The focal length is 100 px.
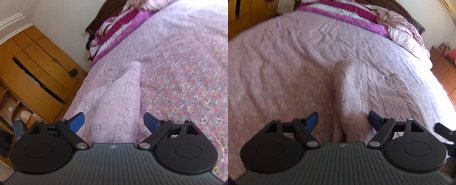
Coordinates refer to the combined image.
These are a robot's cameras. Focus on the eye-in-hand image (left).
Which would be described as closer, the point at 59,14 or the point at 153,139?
the point at 153,139

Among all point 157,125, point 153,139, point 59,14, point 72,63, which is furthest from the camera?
point 72,63

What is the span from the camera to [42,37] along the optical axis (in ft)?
6.96

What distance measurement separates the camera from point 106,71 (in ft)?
2.24

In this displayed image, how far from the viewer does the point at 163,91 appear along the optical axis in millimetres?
179

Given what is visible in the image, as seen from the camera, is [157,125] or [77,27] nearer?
[157,125]

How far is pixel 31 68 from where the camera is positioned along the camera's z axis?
1.69m

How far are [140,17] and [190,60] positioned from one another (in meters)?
0.95

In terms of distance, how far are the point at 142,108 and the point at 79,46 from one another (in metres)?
2.55

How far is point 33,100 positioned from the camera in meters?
1.54

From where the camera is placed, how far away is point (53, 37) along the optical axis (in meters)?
2.24

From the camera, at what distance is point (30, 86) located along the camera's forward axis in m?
1.53

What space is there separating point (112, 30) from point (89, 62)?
131.8cm

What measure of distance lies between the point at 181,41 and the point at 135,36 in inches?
21.77

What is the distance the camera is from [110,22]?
1533 mm

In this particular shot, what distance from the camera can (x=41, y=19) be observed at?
185.3 cm

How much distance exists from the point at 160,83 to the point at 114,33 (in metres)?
1.49

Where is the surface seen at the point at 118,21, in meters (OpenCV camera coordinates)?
(0.070, -1.020, 1.375)

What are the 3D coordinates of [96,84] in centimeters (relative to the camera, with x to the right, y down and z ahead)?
(-10.3, -2.9, 64.4)

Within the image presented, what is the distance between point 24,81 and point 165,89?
2.16 metres

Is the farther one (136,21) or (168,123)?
(136,21)

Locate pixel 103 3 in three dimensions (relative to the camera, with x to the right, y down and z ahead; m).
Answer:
(-0.183, -1.639, 1.531)

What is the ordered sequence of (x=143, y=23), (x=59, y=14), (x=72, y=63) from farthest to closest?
1. (x=72, y=63)
2. (x=59, y=14)
3. (x=143, y=23)
